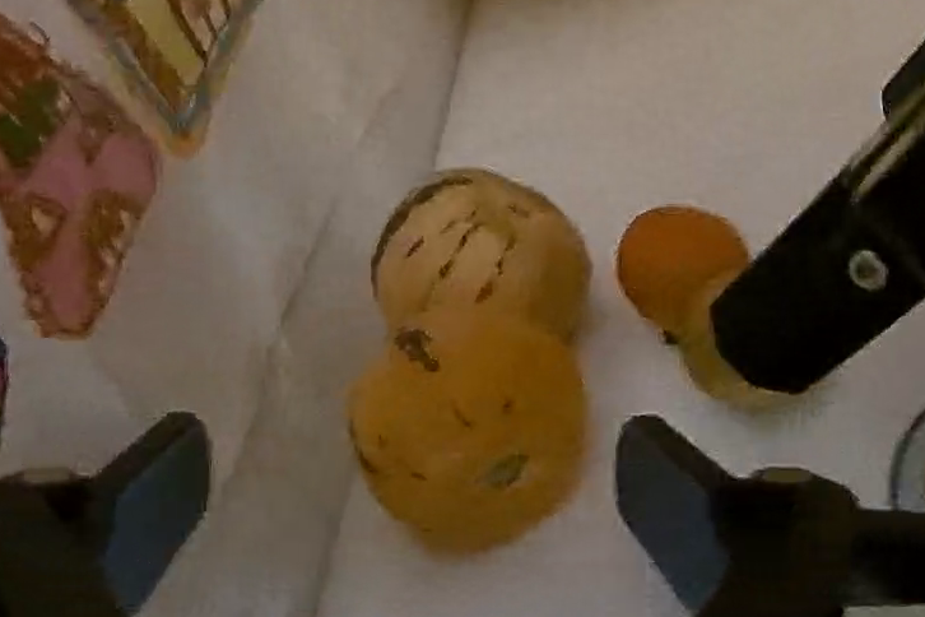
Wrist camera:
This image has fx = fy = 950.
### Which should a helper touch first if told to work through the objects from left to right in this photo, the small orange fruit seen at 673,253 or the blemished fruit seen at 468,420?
The blemished fruit

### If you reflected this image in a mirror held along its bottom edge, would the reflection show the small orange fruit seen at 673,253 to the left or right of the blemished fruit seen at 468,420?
Right

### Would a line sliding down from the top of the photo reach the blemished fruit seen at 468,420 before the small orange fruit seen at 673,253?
No

